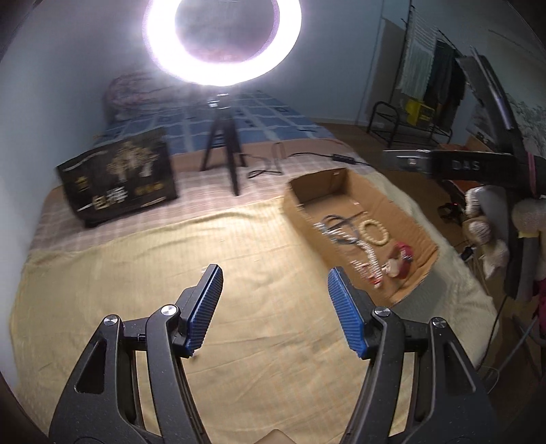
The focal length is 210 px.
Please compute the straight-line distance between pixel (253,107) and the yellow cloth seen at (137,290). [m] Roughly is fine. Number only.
1.01
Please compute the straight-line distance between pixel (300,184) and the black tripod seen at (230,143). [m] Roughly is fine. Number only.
0.16
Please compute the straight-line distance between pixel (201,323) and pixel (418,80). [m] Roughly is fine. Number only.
2.40
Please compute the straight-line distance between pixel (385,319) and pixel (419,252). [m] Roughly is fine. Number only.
0.34
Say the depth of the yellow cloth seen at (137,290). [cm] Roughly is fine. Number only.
24
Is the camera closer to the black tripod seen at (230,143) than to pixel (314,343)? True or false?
false
